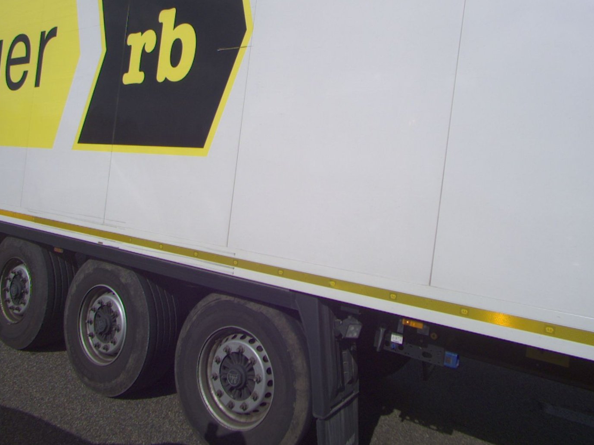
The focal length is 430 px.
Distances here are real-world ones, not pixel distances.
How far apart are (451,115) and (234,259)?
1.37 m

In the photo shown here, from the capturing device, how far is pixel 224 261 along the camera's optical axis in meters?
2.47

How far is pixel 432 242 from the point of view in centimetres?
198

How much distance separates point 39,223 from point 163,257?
1.30 metres

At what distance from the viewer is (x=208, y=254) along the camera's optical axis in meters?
2.56

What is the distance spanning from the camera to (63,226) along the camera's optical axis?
11.1 feet

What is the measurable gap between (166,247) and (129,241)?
431 millimetres

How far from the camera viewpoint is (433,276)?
1.94 metres

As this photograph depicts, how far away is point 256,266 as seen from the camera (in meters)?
2.57

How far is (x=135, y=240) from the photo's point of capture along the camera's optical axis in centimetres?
300

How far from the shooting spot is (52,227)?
3457 millimetres

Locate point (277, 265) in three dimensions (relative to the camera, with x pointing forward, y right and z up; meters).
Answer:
(2.36, -0.11, -0.23)

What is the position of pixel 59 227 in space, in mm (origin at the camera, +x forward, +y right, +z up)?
(3407, -1917, -42)

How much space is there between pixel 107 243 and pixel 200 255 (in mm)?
842

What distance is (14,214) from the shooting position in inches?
151

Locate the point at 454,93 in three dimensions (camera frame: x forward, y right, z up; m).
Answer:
(1.94, 0.71, 0.56)
